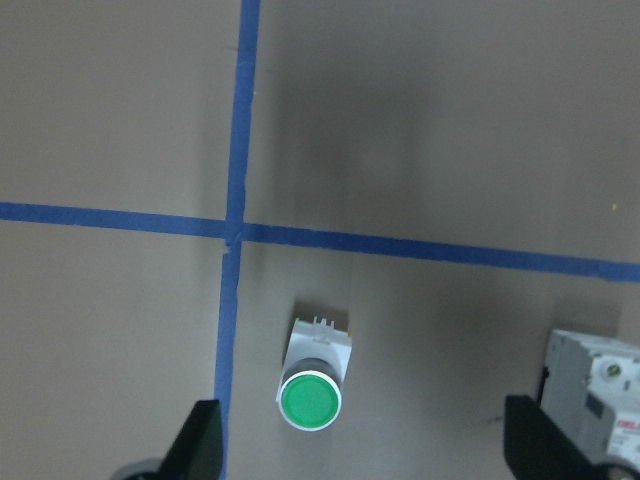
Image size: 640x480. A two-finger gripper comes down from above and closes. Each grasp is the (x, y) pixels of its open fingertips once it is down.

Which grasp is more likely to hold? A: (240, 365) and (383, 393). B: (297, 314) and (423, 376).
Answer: A

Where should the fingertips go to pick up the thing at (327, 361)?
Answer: [[264, 354], [363, 382]]

